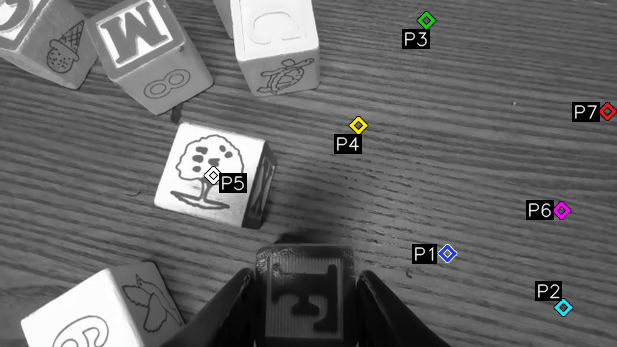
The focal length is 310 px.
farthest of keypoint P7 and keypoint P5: Keypoint P7
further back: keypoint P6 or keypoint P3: Keypoint P3
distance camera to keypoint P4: 13cm
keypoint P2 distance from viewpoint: 12cm
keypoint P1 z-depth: 12cm
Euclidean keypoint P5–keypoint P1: 9cm
